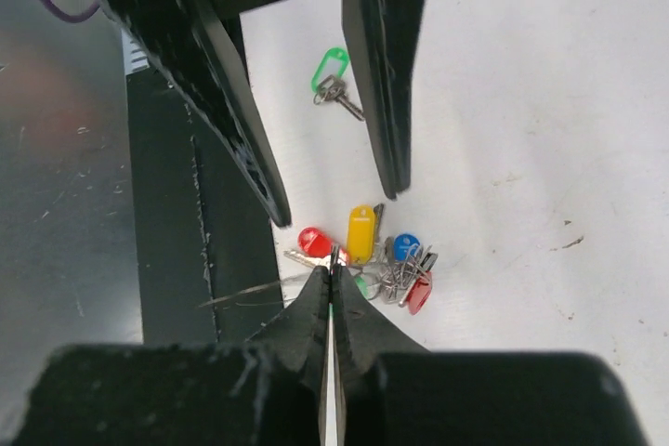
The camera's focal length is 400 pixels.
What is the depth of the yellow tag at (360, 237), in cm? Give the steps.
Real size ≈ 4.8 cm
Opposite edges: (358, 264), (363, 206)
Apparent size = √((363 - 358)² + (264 - 206)²) = 58 px
Distance from the camera = focal length · real size / apparent size = 400 · 4.8 / 58 = 33.1 cm
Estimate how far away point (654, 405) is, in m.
0.274
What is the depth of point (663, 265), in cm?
29.2
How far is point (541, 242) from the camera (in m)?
0.309
